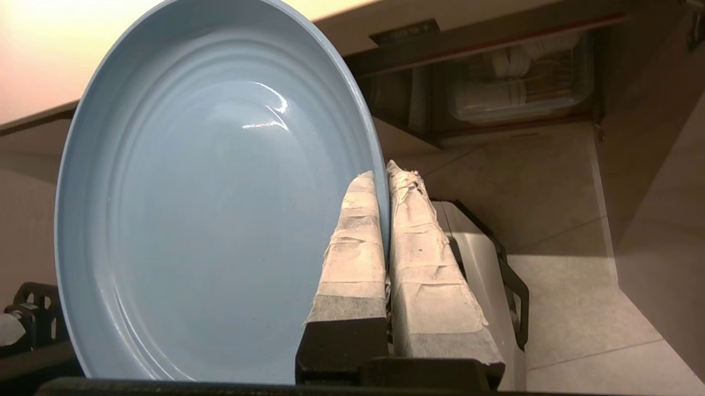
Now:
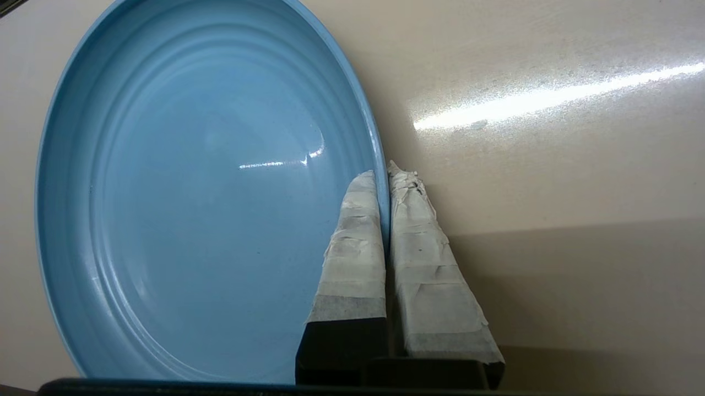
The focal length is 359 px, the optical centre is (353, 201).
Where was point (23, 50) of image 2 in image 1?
out of view
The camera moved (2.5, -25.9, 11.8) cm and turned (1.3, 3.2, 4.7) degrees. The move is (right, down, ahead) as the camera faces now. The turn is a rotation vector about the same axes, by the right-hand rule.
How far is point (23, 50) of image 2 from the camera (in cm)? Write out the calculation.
In image 1: out of view, so can't triangulate
Depth by eye ≈ 22.9 cm
